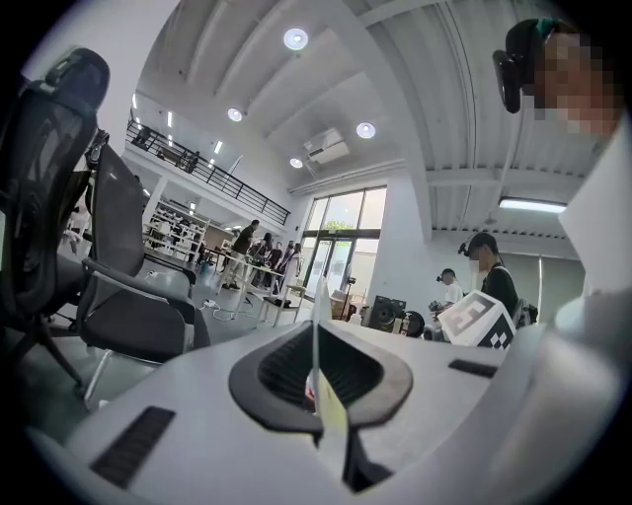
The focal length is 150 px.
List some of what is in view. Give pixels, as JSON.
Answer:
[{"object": "plate", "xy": [317, 324]}]

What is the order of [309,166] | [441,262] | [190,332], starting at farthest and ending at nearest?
[309,166] > [441,262] > [190,332]

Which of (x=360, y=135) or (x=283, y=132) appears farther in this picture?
(x=283, y=132)

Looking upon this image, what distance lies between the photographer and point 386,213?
4.040 meters

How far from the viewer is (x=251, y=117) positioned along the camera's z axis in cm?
429.0

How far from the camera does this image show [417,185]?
1.738 metres

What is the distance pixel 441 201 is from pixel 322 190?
15.615 feet

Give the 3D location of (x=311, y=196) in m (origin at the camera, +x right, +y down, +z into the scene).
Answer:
(-0.074, -2.394, 6.564)

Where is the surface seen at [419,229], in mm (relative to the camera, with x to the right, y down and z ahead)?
(2695, -506, 3310)

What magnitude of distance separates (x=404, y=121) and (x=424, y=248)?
9.956ft

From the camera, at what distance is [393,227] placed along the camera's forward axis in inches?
148.87

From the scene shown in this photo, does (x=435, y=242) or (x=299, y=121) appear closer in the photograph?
(x=435, y=242)

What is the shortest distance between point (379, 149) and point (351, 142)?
40.33 inches

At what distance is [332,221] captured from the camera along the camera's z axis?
18.872 feet

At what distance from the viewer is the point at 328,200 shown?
20.467 feet

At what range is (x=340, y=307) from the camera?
3538mm

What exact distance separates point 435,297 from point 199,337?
3893 mm

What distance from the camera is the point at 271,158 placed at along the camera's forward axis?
5844 mm
